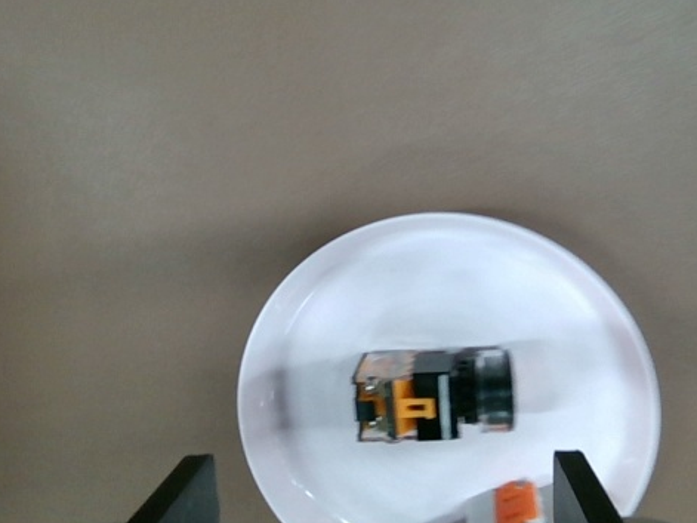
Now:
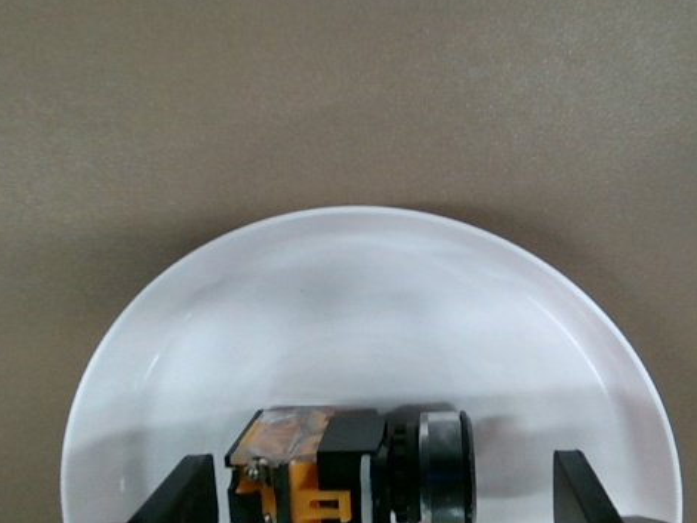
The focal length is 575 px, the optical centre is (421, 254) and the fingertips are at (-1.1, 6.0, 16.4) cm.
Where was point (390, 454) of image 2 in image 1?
[459, 375]
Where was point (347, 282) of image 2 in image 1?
[423, 264]
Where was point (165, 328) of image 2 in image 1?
[298, 300]
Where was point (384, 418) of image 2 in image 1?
[452, 355]
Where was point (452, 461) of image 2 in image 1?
[499, 381]
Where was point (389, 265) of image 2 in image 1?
[453, 252]
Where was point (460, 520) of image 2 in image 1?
[506, 420]
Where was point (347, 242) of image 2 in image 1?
[422, 237]
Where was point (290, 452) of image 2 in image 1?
[393, 375]
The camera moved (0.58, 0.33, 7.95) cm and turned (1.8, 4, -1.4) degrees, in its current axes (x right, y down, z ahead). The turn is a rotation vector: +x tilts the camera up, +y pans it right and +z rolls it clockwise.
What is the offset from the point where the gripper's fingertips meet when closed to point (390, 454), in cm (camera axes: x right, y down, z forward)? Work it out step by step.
Match in image 1: (459, 375)
Lens distortion: small
With the camera's turn undone = (459, 375) rotated by (-1.8, -4, 1.4) degrees = (416, 394)
Parallax in y = 394 − 454 = -60 px
Pixels from centre = 394 − 254 = 140 px
Depth = (focal length × move down − pixels from centre × move ahead) ÷ parallax = (575 × 0.33 − 140 × 7.95) ÷ (-60) = (189.75 − 1113) ÷ (-60) = -923.25 ÷ (-60) = 15.4 cm
Right of the camera = (x − centre x) × depth ÷ focal length = (390 − 421) × 15.4 ÷ 575 = -0.8 cm
Down from the camera = (y − centre y) × depth ÷ focal length = (454 − 254) × 15.4 ÷ 575 = 5.4 cm
Offset = (right, down, depth) − fingertips = (-0.8, 5.4, 15.4) − (-1.1, 6.0, 16.4) = (0.3, -0.6, -1.0) cm
Between the fingers? yes
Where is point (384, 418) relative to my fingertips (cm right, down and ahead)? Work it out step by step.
Match in image 1: (452, 355)
Lens distortion: small
With the camera's turn undone = (452, 355) rotated by (-1.8, -4, 1.4) degrees = (409, 374)
Parallax in y = 374 − 418 = -44 px
Pixels from centre = 374 − 254 = 120 px
Depth = (focal length × move down − pixels from centre × move ahead) ÷ parallax = (575 × 0.33 − 120 × 7.95) ÷ (-44) = (189.75 − 954) ÷ (-44) = -764.25 ÷ (-44) = 17.4 cm
Right of the camera = (x − centre x) × depth ÷ focal length = (384 − 421) × 17.4 ÷ 575 = -1.1 cm
Down from the camera = (y − centre y) × depth ÷ focal length = (418 − 254) × 17.4 ÷ 575 = 5.0 cm
Offset = (right, down, depth) − fingertips = (-1.1, 5.0, 17.4) − (-1.1, 6.0, 16.4) = (0.0, -1.0, 1.0) cm
Between the fingers? maybe
